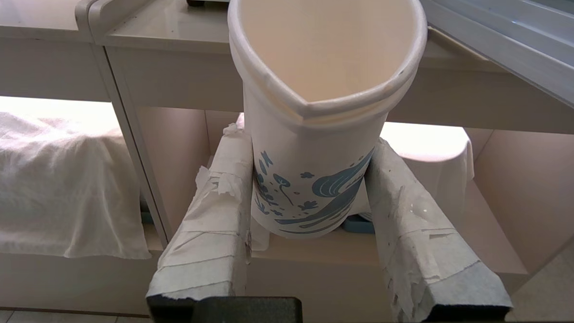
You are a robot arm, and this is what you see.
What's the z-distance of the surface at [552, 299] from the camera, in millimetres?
1131
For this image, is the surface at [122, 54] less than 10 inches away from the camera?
no
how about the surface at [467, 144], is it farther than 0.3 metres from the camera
yes
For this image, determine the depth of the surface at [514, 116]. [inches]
17.5
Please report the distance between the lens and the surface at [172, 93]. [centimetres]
43.8
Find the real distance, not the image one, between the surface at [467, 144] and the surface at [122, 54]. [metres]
0.666
